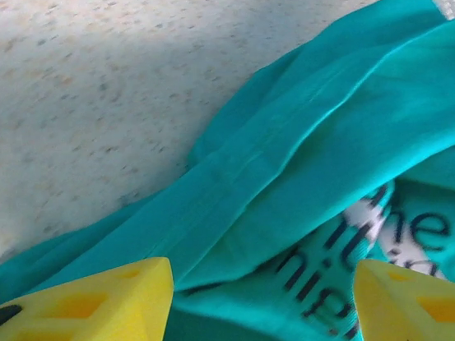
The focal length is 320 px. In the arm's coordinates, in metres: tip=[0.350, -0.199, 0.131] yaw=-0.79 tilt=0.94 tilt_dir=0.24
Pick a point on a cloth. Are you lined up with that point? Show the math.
Cloth: pixel (370, 145)
Spot straight below the gripper: (214, 270)
Gap right in the image ≈ 0.036 m
Gap up in the image ≈ 0.043 m
Image right, in the arm's axes = (cos(yaw), sin(yaw)) = (cos(-0.79), sin(-0.79)) = (0.704, -0.710)
Image up, in the arm's axes = (-sin(yaw), cos(yaw)) = (0.710, 0.704)
Move = gap right * image right + gap up * image up = 0.036 * (0.704, -0.710) + 0.043 * (0.710, 0.704) = (0.056, 0.005) m
Target = tip + move = (0.350, -0.199) + (0.056, 0.005) = (0.406, -0.194) m
Distance to move = sqrt(0.056^2 + 0.005^2) = 0.056 m
Lined up (within 0.02 m)? 0.056 >= 0.02, so no
